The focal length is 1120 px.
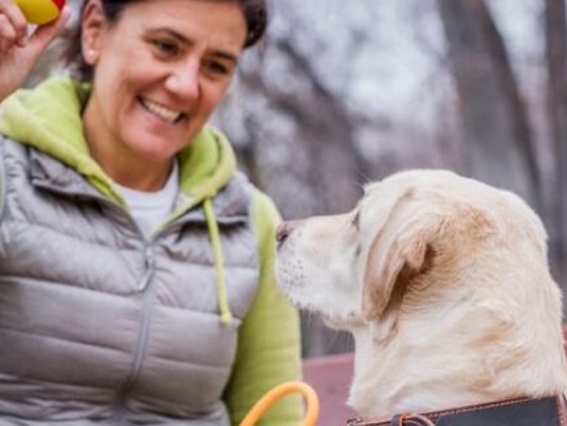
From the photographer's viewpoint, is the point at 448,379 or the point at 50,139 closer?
the point at 448,379

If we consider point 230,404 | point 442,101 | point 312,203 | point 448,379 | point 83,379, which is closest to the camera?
point 448,379

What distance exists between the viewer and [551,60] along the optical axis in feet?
44.0

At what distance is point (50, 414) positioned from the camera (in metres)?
2.67

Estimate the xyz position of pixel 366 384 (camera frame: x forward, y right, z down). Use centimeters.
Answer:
(237, 18, 37)

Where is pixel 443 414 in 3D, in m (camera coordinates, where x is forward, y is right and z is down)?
(2.16, 0.31, 0.39)

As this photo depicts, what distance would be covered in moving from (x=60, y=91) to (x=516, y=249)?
1323mm

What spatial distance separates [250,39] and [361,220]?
94 centimetres

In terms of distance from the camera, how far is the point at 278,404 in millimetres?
3080

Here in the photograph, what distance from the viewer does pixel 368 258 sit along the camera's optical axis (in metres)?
2.37

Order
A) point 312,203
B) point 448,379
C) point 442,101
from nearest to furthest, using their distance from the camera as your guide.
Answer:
1. point 448,379
2. point 312,203
3. point 442,101

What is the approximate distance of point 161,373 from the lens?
2761 millimetres

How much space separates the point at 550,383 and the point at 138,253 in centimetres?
110

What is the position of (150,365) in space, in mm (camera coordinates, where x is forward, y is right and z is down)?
(2737, -324, 372)

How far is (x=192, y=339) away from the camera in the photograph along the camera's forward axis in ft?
9.21

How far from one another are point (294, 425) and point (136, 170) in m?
0.82

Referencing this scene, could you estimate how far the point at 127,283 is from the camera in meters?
2.74

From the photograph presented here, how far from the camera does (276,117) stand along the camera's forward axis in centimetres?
1230

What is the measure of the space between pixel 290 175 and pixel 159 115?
9184 millimetres

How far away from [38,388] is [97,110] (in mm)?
769

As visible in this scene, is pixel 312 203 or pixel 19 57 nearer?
pixel 19 57

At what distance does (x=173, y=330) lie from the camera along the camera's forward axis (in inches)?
109

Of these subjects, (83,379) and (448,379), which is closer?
(448,379)
